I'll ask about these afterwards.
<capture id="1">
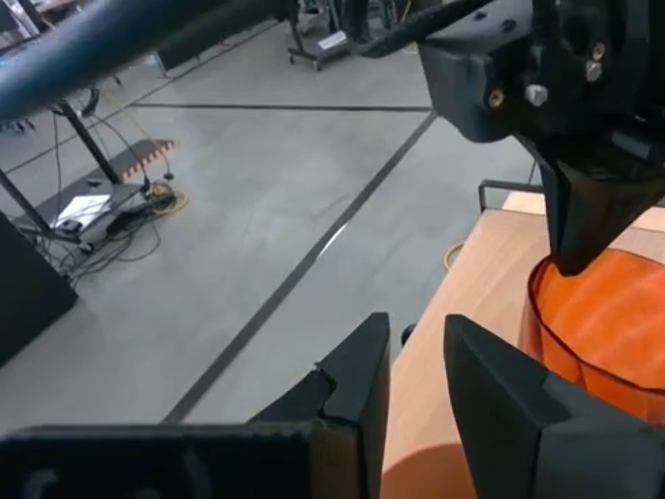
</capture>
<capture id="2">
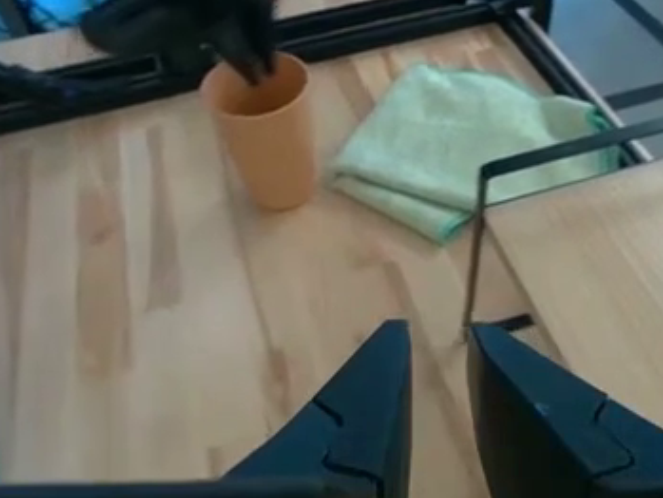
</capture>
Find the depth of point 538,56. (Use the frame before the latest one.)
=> 0.138 m
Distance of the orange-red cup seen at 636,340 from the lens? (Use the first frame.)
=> 0.213 m
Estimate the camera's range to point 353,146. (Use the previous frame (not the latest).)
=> 2.916 m
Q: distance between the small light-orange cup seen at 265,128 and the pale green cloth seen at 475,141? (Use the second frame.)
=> 0.211 m
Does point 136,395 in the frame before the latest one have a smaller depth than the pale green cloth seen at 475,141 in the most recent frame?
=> No
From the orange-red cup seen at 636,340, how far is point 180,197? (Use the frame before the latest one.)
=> 3.046 m
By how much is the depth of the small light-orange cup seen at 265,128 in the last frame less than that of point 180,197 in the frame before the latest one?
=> 2.529 m
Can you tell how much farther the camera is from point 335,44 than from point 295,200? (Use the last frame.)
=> 0.149 m
